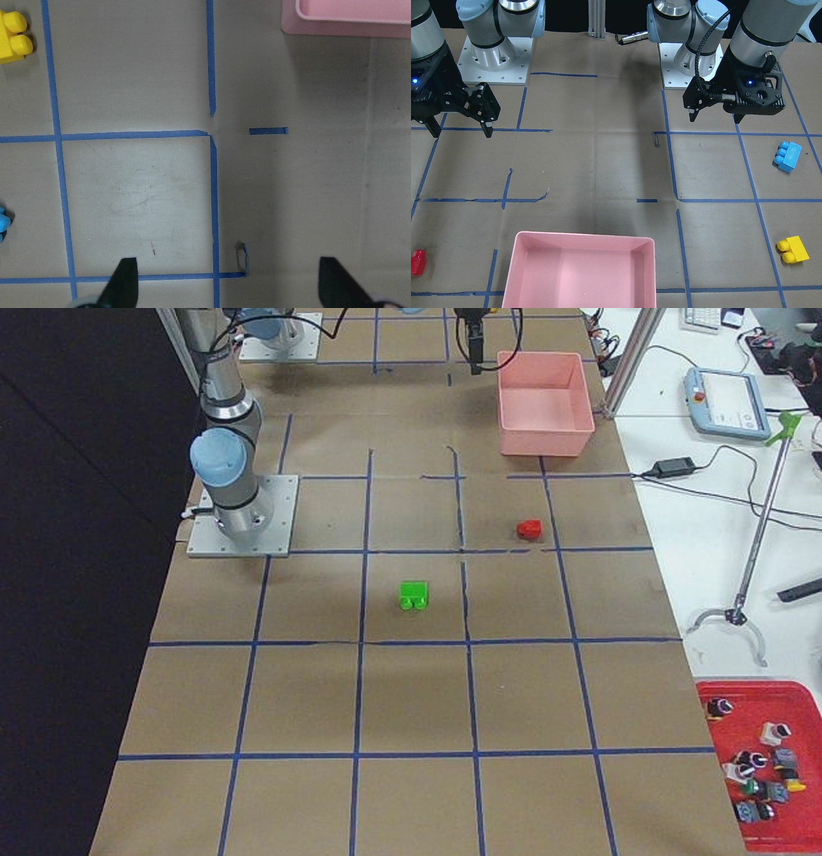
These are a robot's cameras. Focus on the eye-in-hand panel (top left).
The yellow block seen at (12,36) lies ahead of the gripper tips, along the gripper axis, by 27.8 cm.
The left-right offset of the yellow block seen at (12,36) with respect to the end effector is 28.7 cm to the left.
